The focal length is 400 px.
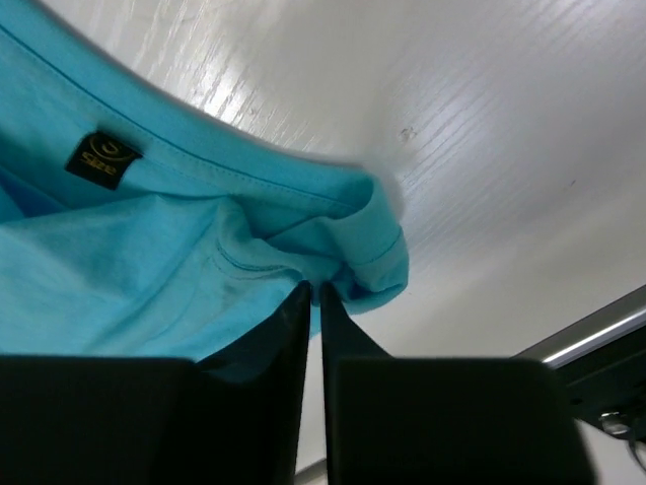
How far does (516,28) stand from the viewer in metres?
0.10

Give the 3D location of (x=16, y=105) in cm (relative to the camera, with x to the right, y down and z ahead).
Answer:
(-9.8, -4.4, 12.8)

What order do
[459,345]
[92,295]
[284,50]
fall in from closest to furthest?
1. [284,50]
2. [92,295]
3. [459,345]

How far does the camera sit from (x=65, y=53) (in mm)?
119

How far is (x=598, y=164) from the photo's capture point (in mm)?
127

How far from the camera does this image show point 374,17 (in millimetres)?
107

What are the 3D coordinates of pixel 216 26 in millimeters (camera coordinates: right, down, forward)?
(-30, -61, 112)

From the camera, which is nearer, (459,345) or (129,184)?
(129,184)

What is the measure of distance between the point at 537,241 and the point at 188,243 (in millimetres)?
134

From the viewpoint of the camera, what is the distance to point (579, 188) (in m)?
0.13

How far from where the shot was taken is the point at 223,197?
144mm

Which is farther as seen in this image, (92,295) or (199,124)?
(92,295)

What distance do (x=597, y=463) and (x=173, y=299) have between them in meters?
0.27

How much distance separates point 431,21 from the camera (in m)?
0.11

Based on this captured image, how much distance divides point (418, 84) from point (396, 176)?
0.103 ft

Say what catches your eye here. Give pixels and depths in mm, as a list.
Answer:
- label (102, 158): 135 mm

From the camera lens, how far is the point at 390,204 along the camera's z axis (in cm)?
14.4

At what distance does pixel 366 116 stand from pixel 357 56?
1.8 centimetres
